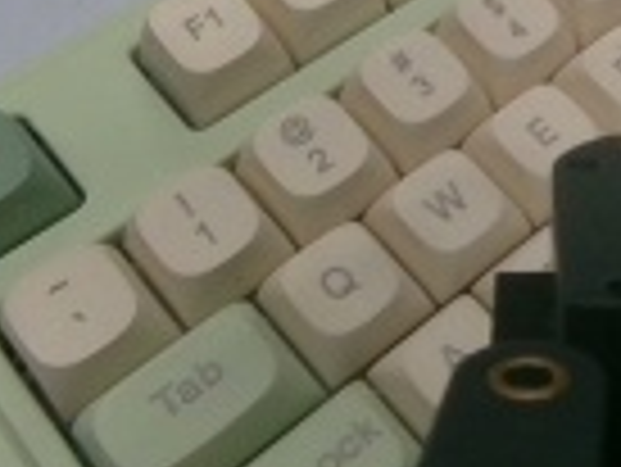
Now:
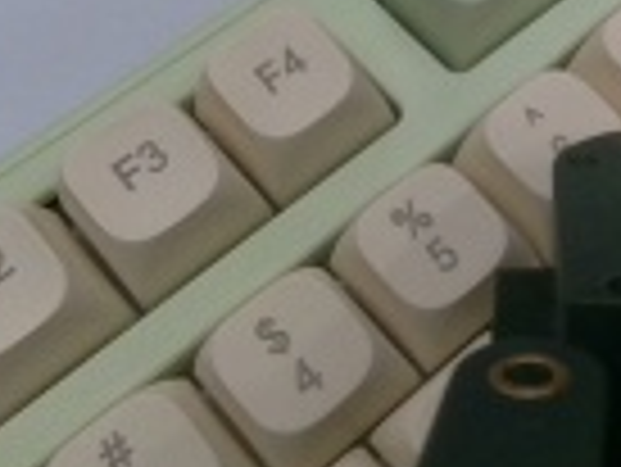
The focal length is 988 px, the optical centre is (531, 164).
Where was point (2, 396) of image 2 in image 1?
[315, 41]
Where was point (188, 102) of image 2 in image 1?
out of view
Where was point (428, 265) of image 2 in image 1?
out of view
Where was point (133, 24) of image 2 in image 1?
out of view
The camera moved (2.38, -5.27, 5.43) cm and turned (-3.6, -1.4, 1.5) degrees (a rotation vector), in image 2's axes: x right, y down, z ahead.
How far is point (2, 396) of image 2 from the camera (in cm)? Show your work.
Match in image 1: (315, 41)
Lens distortion: small
Corrected for the turn = (315, 41) rotated by (3.6, 1.4, -1.5) degrees = (334, -16)
Parallax in y = -16 − 396 = -412 px
Pixels from centre = -16 − 164 = -180 px
Depth = (focal length × move down − pixels from centre × move ahead) / parallax = (988 × (-5.27) − (-180) × 5.43) / (-412) = (-5206.76 − (-977.4)) / (-412) = -4229.36 / (-412) = 10.3 cm
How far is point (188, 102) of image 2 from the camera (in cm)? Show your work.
Match in image 1: out of view, so can't triangulate
Estimated depth ≈ 11.5 cm
